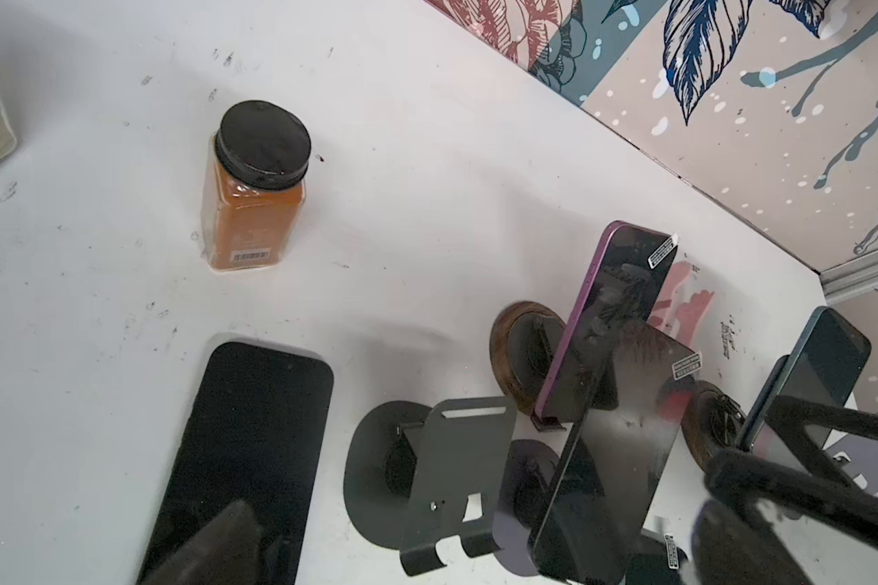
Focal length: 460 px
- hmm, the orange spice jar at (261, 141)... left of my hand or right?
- I'm going with left.
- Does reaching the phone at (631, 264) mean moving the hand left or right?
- Right, as far as I can tell.
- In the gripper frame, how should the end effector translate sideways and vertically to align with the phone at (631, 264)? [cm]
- The gripper should go 11.2 cm right and 5.6 cm down.
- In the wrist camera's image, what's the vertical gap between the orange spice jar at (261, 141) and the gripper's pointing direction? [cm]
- 3.5 cm up in the tool frame.
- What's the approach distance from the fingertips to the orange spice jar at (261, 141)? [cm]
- It's 16.3 cm.
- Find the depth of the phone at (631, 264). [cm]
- I'd estimate 31.4 cm.
